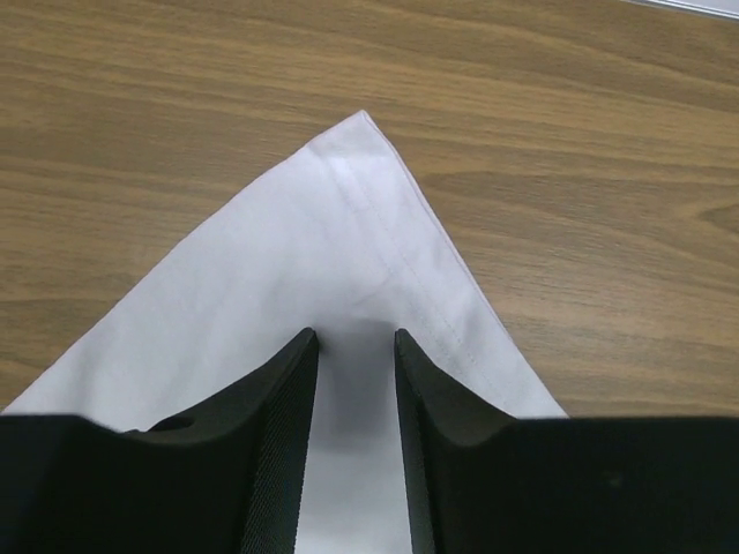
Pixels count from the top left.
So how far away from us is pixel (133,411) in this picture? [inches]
About 5.9 in from the camera.
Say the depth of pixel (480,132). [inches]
I'd estimate 5.9 in.
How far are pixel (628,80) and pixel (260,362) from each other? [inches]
It's about 6.1 in.
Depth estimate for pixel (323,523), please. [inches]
Pixel (323,523) sits about 6.0 in away.
